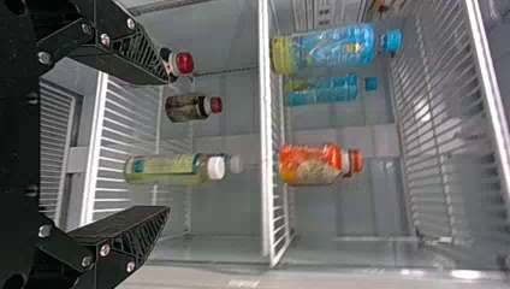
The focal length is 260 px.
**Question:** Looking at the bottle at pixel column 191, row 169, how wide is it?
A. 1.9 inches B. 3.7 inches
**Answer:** A

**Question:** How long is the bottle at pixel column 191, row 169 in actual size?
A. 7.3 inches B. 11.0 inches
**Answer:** A

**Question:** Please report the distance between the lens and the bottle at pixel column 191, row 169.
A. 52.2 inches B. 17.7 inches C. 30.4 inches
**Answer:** B

